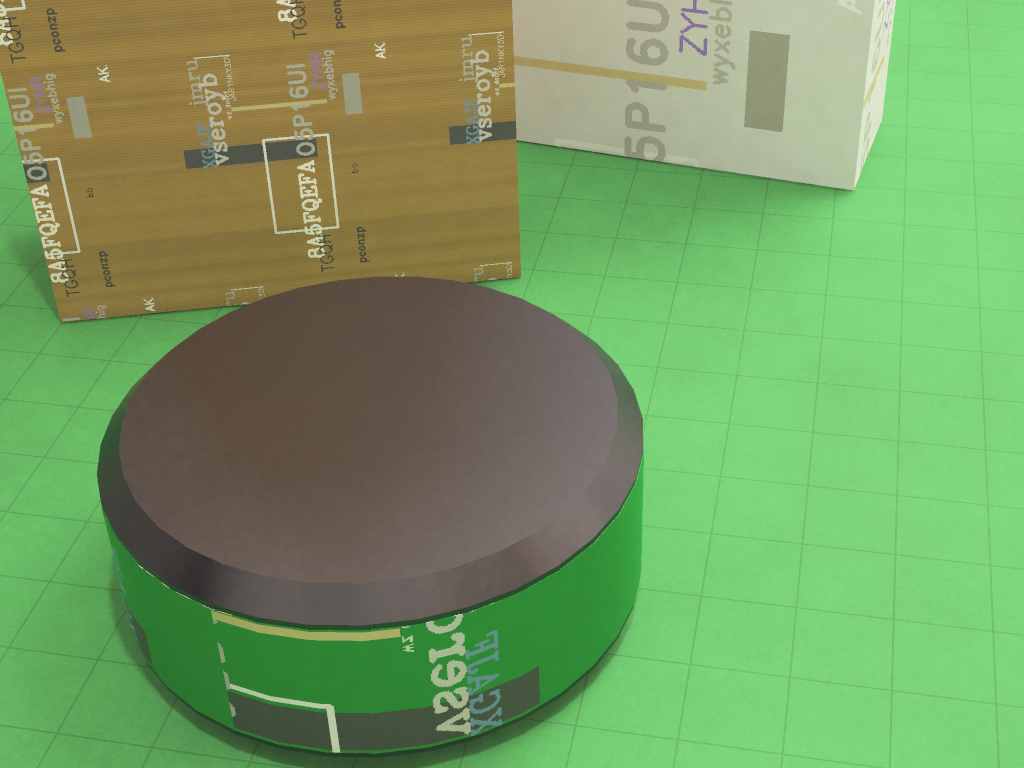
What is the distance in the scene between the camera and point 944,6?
0.448 meters

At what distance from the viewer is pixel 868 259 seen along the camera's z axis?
13.57 inches

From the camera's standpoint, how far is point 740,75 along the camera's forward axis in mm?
360

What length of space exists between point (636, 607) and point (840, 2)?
0.493ft

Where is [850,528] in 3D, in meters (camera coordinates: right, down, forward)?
(0.058, 0.025, 0.277)

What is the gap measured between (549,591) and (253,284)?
132 mm

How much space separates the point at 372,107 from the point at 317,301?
2.22 inches

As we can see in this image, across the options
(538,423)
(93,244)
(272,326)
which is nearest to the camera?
(538,423)

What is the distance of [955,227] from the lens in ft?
1.162

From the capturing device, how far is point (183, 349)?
0.869 ft

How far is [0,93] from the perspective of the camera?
42.2cm

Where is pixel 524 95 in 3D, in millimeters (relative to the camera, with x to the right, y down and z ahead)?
(3, -69, 383)

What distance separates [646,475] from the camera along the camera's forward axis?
0.950 ft

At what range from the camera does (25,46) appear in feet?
0.976

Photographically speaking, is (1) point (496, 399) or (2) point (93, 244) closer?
(1) point (496, 399)

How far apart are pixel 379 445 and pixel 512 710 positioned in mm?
44

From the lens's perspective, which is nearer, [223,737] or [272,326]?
[223,737]
